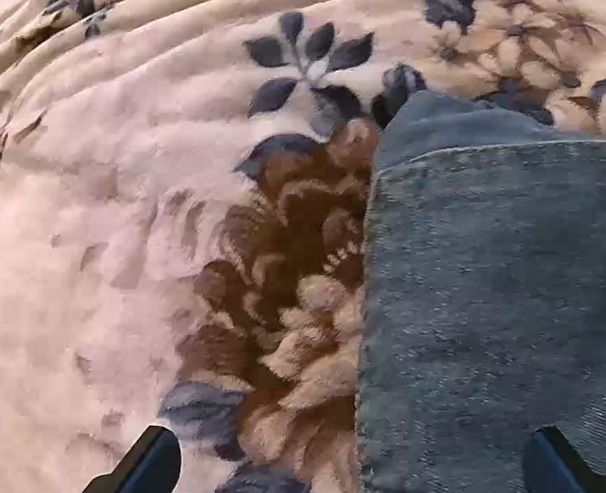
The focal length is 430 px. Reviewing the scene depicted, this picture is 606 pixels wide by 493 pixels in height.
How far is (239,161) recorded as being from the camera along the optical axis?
7.69 inches

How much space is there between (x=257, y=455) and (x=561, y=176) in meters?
0.15

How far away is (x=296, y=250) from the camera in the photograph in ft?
0.58

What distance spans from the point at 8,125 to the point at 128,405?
232 mm

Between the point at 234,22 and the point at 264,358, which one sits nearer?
the point at 264,358

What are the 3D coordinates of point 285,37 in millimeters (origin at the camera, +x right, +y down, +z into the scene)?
(-12, -117, 216)

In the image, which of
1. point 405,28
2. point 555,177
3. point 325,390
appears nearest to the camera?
point 555,177

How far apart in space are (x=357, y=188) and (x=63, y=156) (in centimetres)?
17.6

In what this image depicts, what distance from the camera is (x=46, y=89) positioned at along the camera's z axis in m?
0.25

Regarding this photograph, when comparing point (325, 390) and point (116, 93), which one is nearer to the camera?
point (325, 390)

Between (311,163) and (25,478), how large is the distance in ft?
0.72

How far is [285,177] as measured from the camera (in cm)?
18.8

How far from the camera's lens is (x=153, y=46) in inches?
9.26

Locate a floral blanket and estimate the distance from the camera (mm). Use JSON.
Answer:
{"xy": [105, 251], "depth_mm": 195}

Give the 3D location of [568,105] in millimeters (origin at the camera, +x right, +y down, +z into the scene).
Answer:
(129, -76, 174)

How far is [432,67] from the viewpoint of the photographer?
0.636 ft

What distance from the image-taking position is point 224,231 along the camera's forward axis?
0.608ft

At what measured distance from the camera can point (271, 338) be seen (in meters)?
0.17
